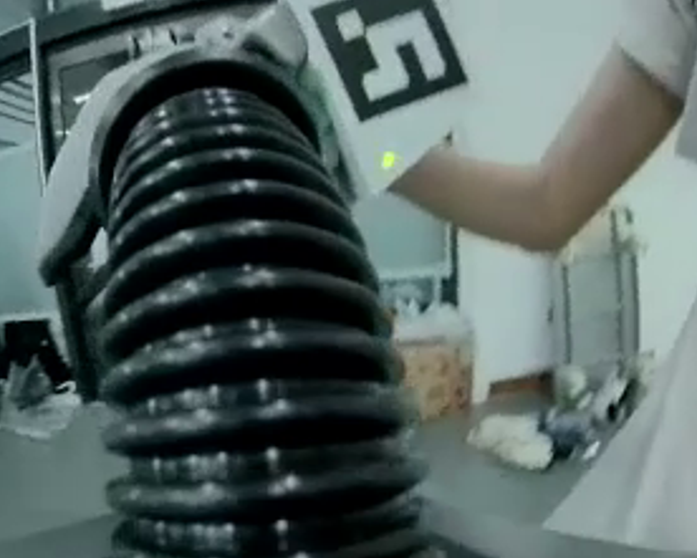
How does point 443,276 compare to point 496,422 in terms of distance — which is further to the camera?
point 443,276

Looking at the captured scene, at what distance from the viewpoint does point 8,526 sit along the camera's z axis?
3.519 ft

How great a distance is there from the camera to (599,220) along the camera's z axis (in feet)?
6.961

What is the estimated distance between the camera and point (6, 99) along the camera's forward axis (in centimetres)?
205.4

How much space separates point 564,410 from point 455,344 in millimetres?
717

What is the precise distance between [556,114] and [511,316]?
4.076 feet

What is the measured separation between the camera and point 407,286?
9.291ft

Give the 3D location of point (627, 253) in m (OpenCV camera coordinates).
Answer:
(1.717, -0.169, 2.140)

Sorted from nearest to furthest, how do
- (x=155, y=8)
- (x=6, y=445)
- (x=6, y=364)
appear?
(x=6, y=445) → (x=155, y=8) → (x=6, y=364)

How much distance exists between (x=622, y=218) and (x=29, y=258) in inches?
158.11

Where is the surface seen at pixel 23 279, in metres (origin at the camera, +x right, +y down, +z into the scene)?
(-2.395, -0.029, 2.246)

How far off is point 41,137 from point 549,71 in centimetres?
325.3

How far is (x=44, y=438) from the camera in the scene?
1790mm

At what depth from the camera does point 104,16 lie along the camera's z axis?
1.931 m

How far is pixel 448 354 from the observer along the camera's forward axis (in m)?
2.047

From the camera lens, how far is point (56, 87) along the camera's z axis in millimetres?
2036

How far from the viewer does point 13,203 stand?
214.8cm

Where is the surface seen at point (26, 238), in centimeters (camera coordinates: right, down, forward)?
(-231.5, -32.9, 219.9)

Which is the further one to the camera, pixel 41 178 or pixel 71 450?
pixel 41 178

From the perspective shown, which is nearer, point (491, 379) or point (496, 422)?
point (496, 422)

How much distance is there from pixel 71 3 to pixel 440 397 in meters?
3.627

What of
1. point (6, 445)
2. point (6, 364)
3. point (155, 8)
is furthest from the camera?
point (6, 364)

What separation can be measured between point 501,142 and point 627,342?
1.425 meters
